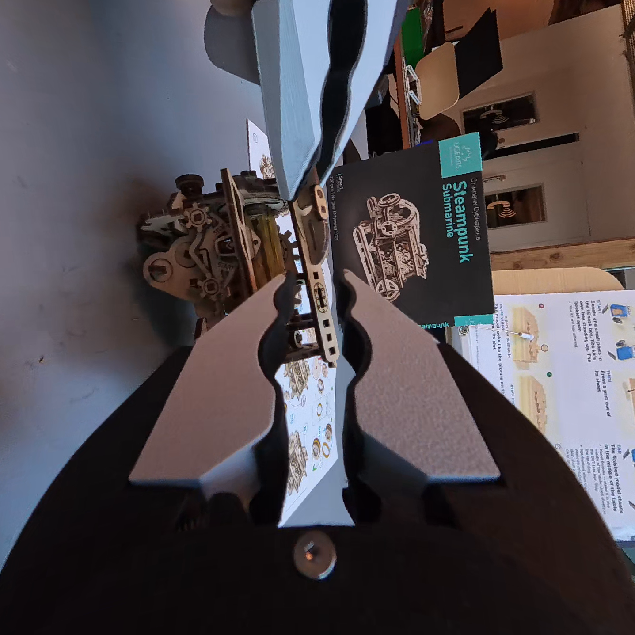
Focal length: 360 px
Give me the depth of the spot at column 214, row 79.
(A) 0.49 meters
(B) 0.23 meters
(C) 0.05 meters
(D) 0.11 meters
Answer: B
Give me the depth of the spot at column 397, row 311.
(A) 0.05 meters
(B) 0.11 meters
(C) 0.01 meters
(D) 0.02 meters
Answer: B
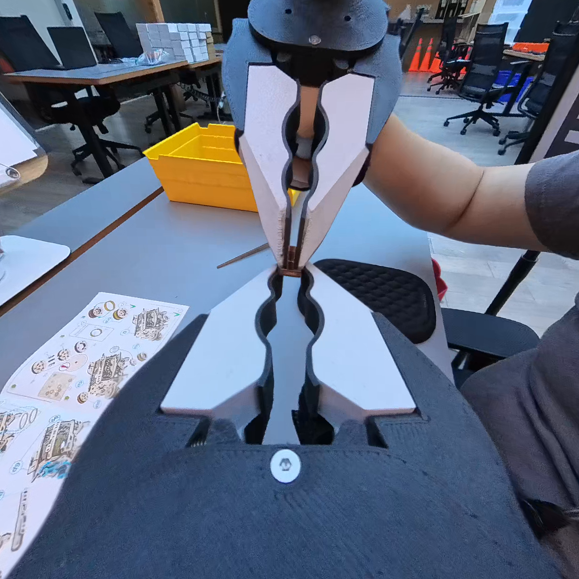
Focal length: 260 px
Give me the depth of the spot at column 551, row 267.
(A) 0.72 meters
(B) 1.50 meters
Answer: B
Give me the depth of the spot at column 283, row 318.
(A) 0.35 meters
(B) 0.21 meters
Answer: A
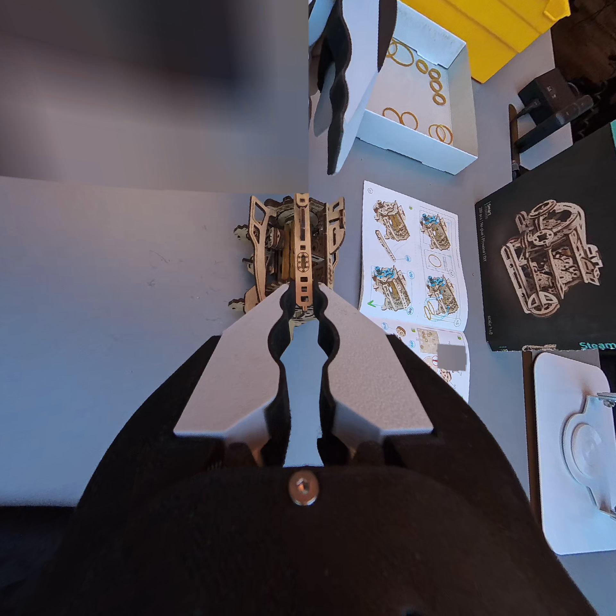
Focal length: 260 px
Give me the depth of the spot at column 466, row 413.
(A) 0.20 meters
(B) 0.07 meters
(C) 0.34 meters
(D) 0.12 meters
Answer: B
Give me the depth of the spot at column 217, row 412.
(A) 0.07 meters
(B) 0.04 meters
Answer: A
